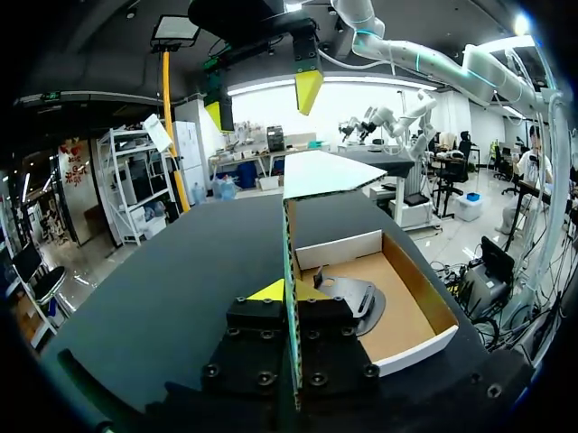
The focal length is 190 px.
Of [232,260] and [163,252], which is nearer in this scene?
[232,260]

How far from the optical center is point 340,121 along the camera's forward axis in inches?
171.41

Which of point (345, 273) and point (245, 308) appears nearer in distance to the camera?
point (245, 308)

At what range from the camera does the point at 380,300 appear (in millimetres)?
177

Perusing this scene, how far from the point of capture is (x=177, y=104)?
384.0 centimetres

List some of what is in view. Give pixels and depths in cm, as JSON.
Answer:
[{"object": "stand", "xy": [348, 293], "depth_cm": 18.4}]

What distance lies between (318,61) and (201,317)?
31.1 centimetres

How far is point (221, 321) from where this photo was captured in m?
0.200

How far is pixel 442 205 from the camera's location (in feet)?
6.444

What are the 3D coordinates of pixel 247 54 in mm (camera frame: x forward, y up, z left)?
(150, 170, 47)

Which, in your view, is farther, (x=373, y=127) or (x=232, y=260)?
(x=373, y=127)

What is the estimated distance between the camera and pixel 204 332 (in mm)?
182

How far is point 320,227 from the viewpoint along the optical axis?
0.413m

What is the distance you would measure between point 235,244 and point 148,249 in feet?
0.899

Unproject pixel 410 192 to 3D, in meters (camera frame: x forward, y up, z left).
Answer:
(1.690, 0.198, -1.239)

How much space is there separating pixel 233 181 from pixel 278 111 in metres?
2.174

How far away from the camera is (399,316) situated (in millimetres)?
156

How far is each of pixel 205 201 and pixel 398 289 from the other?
14.105ft
